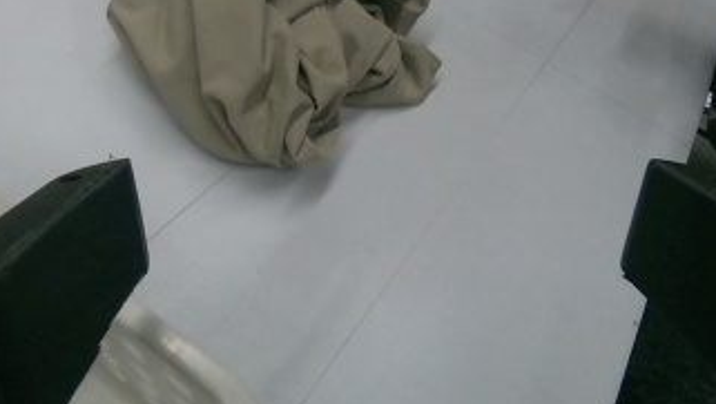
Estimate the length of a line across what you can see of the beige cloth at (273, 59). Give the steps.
Actual size ≈ 16.1 cm
Edges: (137, 59), (438, 59)
Size in pixels = 438 - 137 = 301 px
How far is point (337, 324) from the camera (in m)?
0.202
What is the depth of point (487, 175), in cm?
26.5
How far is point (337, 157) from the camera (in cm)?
25.0
